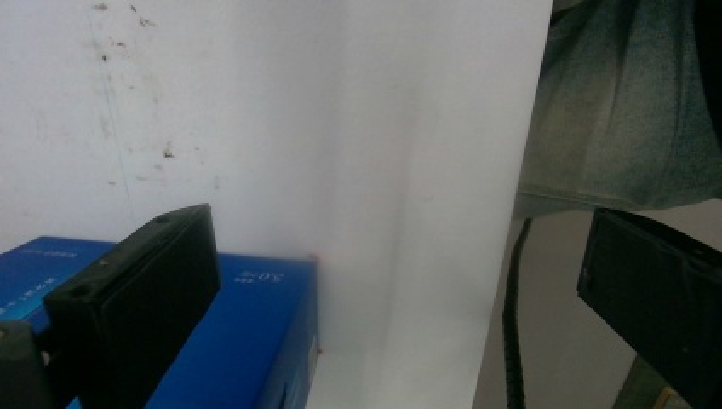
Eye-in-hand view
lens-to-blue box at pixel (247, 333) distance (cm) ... 22.0
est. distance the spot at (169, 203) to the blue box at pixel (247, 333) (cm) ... 13.6
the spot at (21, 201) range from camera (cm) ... 30.8
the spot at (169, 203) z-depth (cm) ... 29.3
